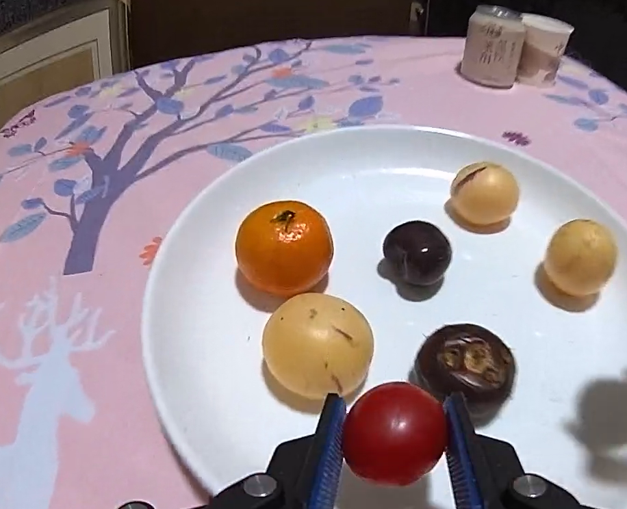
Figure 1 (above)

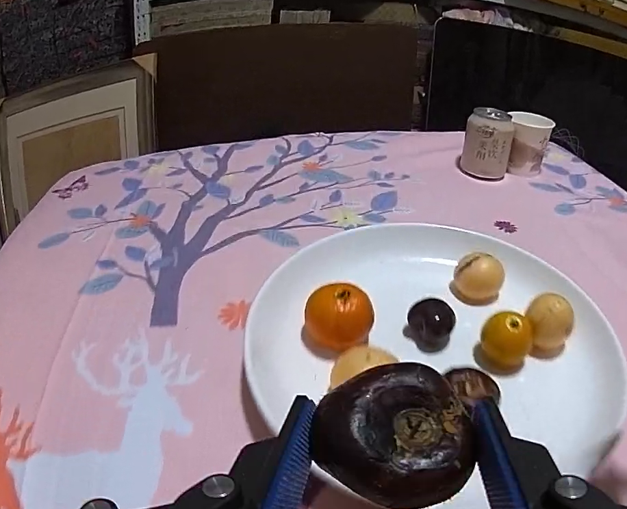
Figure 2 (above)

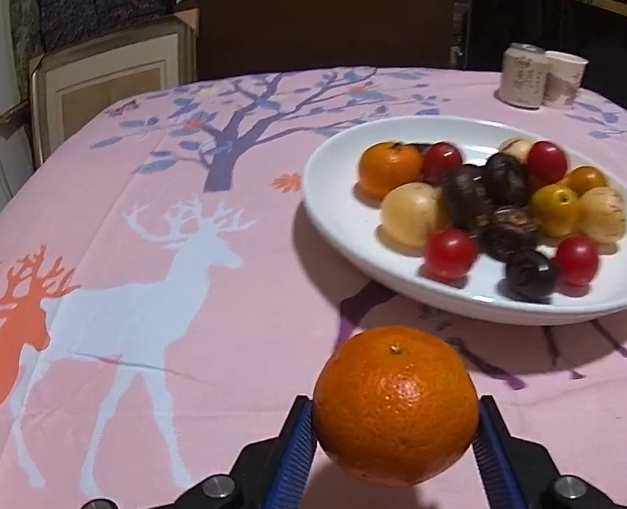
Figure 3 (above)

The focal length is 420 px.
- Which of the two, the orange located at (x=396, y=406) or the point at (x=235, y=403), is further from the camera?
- The point at (x=235, y=403)
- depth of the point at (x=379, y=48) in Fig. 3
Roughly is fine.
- 125 centimetres
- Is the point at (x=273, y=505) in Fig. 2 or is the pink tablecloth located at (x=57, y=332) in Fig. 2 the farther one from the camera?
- The pink tablecloth located at (x=57, y=332) in Fig. 2
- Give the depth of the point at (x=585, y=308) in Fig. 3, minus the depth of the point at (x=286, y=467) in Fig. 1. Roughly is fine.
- 8 centimetres
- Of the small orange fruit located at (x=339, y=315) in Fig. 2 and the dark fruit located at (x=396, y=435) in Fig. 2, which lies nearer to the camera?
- The dark fruit
